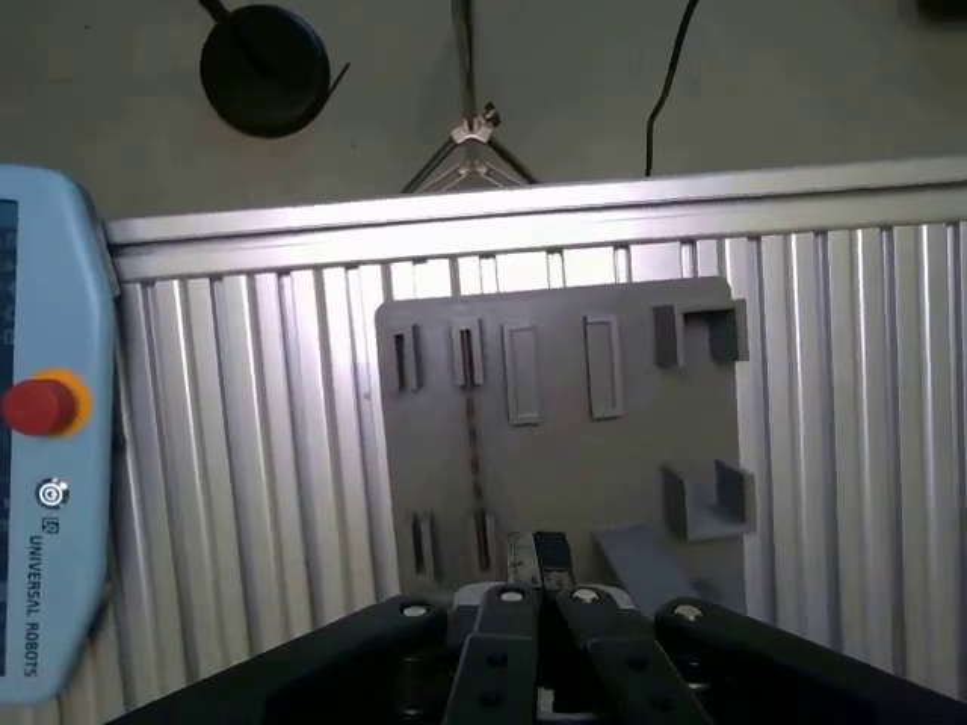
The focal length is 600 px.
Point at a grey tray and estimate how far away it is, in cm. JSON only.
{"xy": [635, 440], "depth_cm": 34.9}
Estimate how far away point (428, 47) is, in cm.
111.8
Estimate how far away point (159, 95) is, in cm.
112.5
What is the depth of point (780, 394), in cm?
35.7
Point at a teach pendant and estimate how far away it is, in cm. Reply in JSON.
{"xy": [44, 452], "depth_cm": 31.7}
